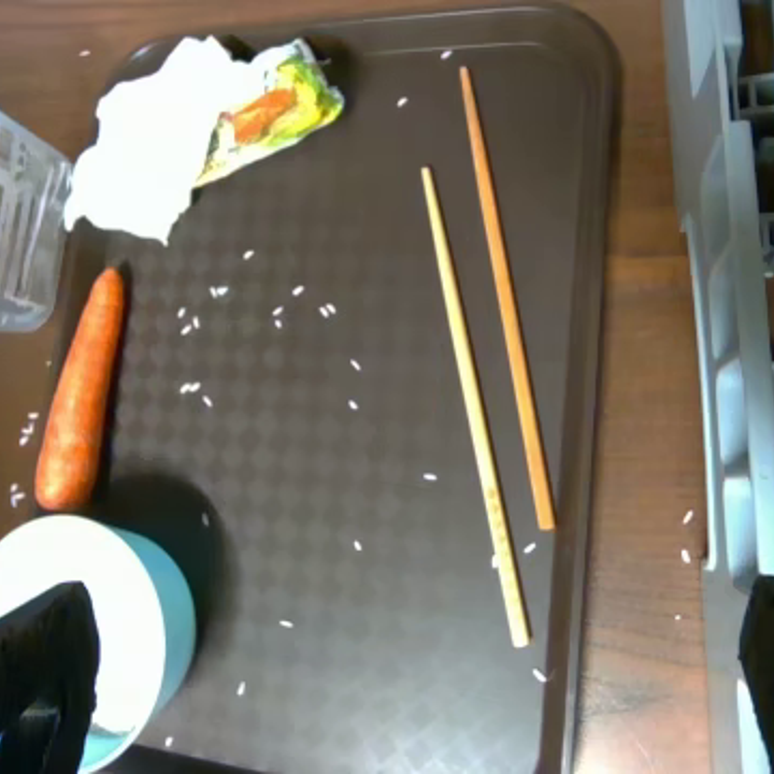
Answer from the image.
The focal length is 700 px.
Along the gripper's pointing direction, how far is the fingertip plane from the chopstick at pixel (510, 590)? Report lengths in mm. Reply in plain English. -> The approach depth from the fingertips to the chopstick at pixel (510, 590) is about 182 mm.
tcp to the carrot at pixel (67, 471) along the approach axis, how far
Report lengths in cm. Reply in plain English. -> The along-axis distance from the fingertips to the carrot at pixel (67, 471) works out to 24.2 cm.
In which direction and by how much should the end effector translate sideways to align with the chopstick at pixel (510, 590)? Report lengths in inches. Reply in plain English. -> The lateral move that lines the hand up with the chopstick at pixel (510, 590) is 1.5 in right.
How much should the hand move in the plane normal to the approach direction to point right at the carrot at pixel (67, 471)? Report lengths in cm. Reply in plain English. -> The alignment correction needed for the carrot at pixel (67, 471) in gripper coordinates is 19.1 cm left and 12.4 cm down.
